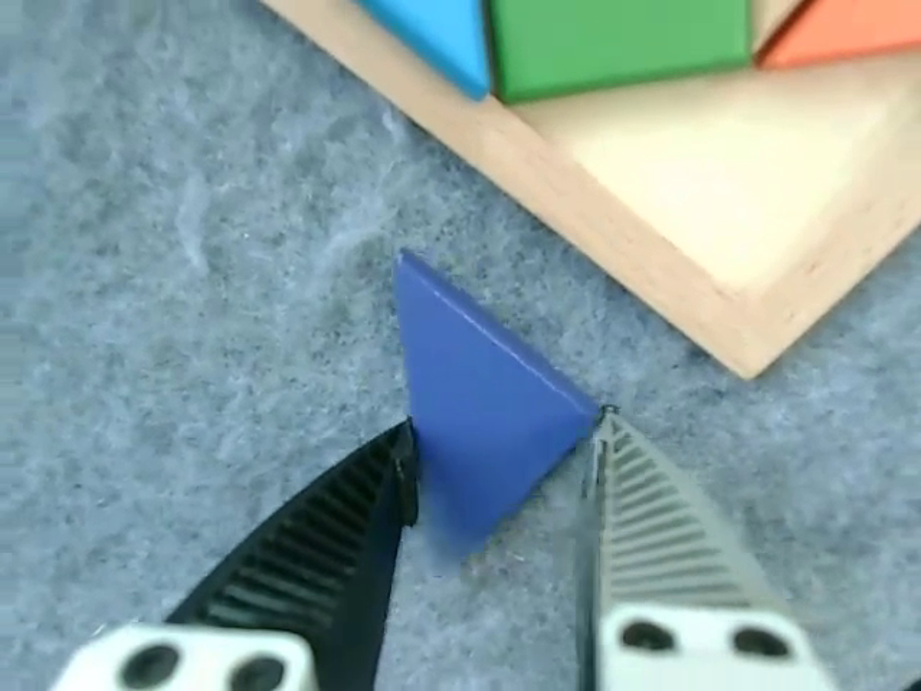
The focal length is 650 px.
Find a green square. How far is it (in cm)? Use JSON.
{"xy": [554, 46], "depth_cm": 9.2}
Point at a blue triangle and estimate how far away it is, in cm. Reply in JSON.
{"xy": [497, 416], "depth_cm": 11.7}
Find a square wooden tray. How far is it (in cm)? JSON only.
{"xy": [740, 197], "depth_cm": 10.5}
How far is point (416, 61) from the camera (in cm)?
9.6
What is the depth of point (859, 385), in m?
0.117
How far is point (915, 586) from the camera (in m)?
0.130
